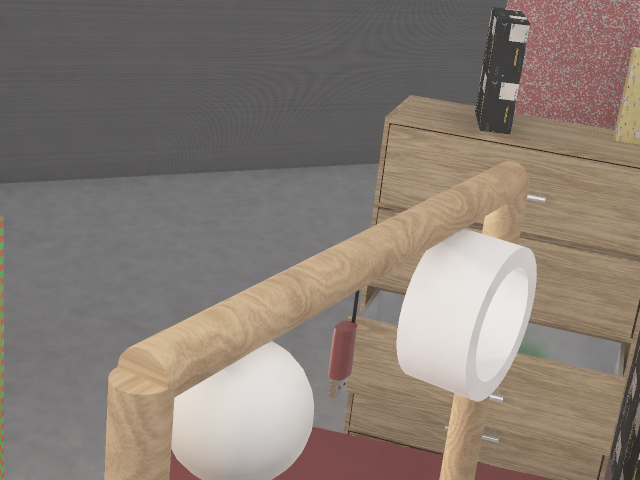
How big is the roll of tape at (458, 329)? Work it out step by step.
Real size ≈ 9.9 cm
Opposite edges: (440, 387), (490, 236)
Size in the image = √((490 − 440)² + (387 − 236)²) = 159 px
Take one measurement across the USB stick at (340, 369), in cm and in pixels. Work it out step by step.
Real size ≈ 4.4 cm
Opposite edges: (337, 396), (346, 321)
Size in the image = √((346 − 337)² + (396 − 321)²) = 76 px
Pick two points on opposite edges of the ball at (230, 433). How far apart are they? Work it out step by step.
Real size ≈ 6.9 cm
Opposite edges: (181, 463), (310, 386)
Size in the image = √((310 − 181)² + (463 − 386)²) = 150 px
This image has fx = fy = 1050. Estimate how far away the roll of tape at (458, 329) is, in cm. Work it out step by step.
Depth = focal length × real size / size in the image = 1050 × 9.9 / 159 = 65.4 cm
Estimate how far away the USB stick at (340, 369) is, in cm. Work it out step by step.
Depth = focal length × real size / size in the image = 1050 × 4.4 / 76 = 60.8 cm
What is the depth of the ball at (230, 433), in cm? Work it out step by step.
Depth = focal length × real size / size in the image = 1050 × 6.9 / 150 = 48.3 cm
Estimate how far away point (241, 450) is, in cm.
46.5
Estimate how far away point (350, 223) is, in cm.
385.0
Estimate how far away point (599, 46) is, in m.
2.52
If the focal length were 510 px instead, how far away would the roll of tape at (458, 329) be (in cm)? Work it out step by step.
Depth = focal length × real size / size in the image = 510 × 9.9 / 159 = 31.8 cm
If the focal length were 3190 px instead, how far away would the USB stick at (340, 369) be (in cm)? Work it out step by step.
Depth = focal length × real size / size in the image = 3190 × 4.4 / 76 = 184.7 cm
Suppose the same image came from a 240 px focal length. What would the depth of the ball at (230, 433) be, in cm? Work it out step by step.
Depth = focal length × real size / size in the image = 240 × 6.9 / 150 = 11.0 cm
